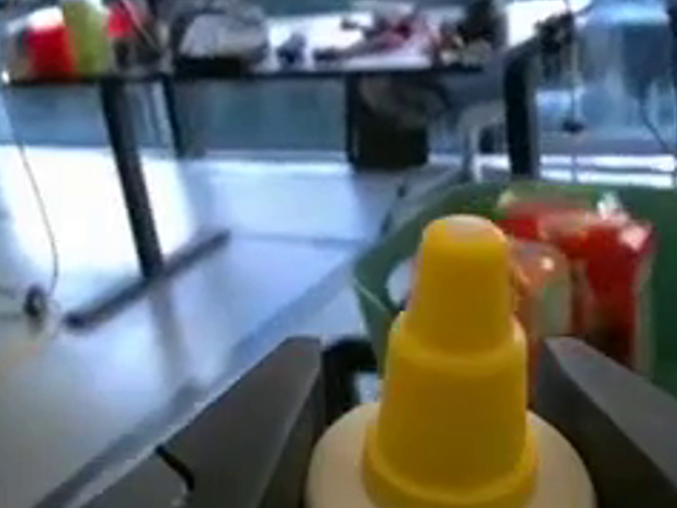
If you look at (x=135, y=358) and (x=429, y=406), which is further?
(x=135, y=358)

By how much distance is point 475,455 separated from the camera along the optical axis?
80 mm

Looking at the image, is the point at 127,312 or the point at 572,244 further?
the point at 127,312

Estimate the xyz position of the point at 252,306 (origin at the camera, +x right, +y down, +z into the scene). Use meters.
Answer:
(-0.264, 0.160, 2.862)

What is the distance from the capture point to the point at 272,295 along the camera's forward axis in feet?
9.552

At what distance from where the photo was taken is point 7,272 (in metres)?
3.373

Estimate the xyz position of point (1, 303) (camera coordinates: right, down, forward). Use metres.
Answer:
(-1.127, 0.165, 3.098)

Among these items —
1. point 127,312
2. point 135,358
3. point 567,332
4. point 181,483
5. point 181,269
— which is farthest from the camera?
point 181,269

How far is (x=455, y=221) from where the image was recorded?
8.0 centimetres

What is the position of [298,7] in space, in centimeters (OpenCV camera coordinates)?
(-16.4, -101.4, 375.6)

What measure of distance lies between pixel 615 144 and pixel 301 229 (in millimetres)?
1174

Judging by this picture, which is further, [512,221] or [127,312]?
[127,312]

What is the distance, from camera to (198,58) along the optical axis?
2.244m

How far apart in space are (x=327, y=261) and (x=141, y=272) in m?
0.629

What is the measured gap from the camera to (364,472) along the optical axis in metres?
0.085

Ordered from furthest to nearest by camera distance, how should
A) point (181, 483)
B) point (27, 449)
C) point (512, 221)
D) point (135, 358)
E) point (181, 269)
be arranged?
point (181, 269), point (135, 358), point (27, 449), point (512, 221), point (181, 483)

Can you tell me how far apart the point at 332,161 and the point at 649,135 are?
1.388m

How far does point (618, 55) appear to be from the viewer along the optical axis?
10.492ft

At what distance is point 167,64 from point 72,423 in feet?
3.055

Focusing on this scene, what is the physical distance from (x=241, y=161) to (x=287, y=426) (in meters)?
4.236

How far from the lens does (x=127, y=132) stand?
2.923 m

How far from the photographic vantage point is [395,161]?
3.683 metres

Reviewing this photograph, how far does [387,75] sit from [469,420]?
74.60 inches
